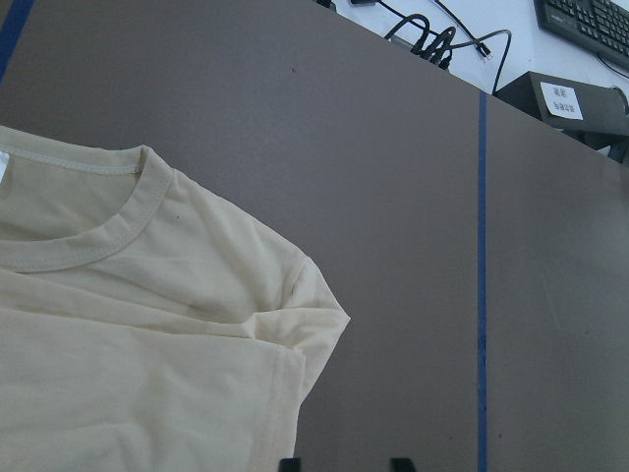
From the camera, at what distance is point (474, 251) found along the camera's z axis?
43.0 centimetres

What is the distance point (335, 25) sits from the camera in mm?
415

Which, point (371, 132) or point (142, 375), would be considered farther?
point (371, 132)

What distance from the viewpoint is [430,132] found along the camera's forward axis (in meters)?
0.441

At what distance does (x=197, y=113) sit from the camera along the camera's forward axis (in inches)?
12.86

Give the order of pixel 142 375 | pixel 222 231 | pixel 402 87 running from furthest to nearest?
pixel 402 87 > pixel 222 231 > pixel 142 375

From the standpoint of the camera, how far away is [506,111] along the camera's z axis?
51.0cm

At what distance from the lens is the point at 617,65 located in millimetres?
873

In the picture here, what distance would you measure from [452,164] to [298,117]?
0.548 ft

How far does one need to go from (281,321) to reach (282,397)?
0.162 feet

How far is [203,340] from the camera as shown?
0.931ft

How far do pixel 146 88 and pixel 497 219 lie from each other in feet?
1.121

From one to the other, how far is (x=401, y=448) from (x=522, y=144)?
35.3 cm

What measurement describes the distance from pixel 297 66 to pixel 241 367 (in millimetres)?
250

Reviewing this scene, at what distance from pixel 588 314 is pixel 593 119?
344mm

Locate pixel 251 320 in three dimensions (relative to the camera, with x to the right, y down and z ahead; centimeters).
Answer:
(-4.2, 5.3, 29.7)

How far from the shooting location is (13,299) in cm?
24.5

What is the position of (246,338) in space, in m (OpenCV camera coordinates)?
(-0.041, 0.060, 0.272)

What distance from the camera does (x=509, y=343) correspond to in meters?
0.422

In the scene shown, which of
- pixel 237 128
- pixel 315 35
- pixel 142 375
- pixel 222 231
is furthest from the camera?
pixel 315 35

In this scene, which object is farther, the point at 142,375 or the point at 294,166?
the point at 294,166

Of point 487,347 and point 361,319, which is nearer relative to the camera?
point 361,319

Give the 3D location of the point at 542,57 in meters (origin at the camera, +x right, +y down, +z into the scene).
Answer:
(0.374, -0.298, 0.751)
